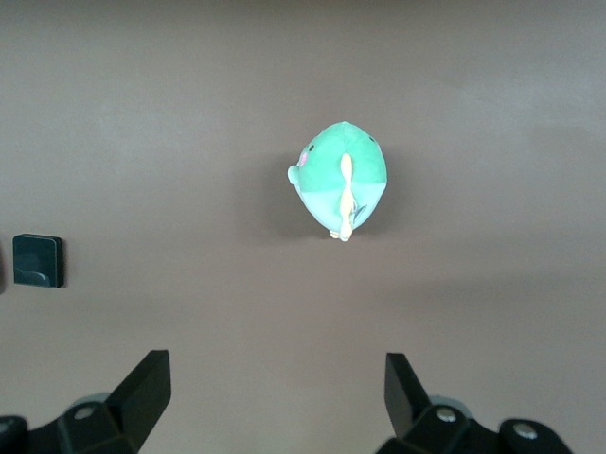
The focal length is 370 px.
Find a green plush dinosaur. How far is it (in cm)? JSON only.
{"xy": [337, 177], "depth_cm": 39.5}
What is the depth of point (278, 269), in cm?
59.6
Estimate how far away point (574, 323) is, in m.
0.59
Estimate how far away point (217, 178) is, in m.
0.58
